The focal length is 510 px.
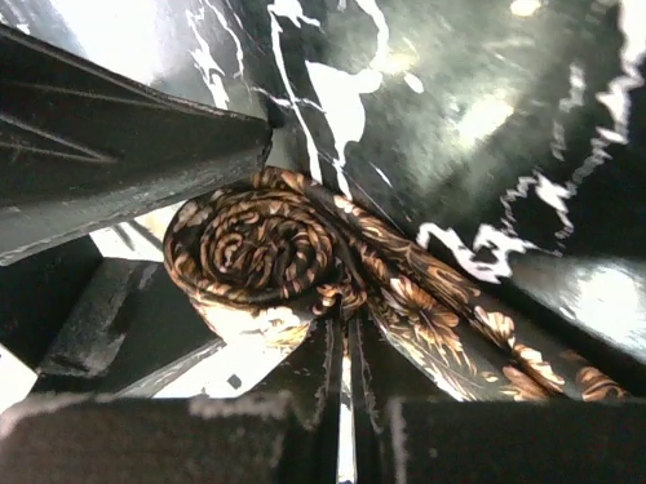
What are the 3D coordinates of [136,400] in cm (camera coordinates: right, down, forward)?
(-1.3, 1.1, 3.6)

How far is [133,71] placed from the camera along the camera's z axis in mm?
174

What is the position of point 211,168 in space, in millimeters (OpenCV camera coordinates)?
(-26, -17, 118)

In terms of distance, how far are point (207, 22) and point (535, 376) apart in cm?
10.6

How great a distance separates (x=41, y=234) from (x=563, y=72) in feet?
0.339

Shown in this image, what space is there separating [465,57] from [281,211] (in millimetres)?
76

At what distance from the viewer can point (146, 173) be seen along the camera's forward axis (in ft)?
0.361

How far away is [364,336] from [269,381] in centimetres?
3.0

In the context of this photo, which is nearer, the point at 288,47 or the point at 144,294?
the point at 288,47

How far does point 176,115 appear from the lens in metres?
0.115

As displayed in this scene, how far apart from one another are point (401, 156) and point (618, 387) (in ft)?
0.203

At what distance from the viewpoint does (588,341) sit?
3.86 inches

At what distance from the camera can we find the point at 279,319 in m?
0.130

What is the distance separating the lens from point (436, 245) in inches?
4.48

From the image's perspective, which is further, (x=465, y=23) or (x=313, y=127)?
(x=313, y=127)

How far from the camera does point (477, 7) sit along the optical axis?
64 mm

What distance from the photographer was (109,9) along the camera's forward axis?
151mm

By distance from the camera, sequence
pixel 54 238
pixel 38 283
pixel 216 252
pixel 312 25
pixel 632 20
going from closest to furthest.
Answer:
pixel 632 20 < pixel 312 25 < pixel 54 238 < pixel 216 252 < pixel 38 283

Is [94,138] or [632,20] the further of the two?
[94,138]

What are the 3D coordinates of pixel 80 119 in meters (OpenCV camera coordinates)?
(-0.051, -0.026, 0.108)

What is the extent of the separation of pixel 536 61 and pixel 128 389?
0.149 metres

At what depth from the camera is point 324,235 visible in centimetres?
13.5

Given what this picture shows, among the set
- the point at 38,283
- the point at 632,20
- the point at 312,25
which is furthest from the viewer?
the point at 38,283
